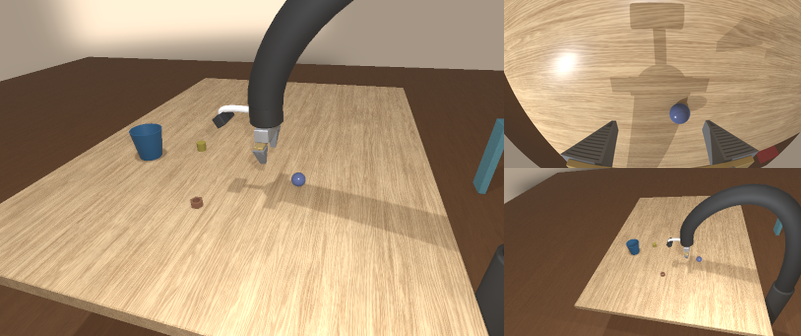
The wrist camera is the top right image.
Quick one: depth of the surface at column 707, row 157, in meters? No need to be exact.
Depth: 0.35 meters.

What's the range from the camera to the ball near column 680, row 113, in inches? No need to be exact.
Close to 7 inches.

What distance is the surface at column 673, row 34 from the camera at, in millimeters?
154 millimeters or so.

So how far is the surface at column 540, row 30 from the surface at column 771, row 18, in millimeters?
Roughly 356 millimeters in a straight line.

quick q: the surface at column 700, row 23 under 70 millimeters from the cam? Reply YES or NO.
NO

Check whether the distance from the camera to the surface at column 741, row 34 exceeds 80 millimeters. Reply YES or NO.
YES

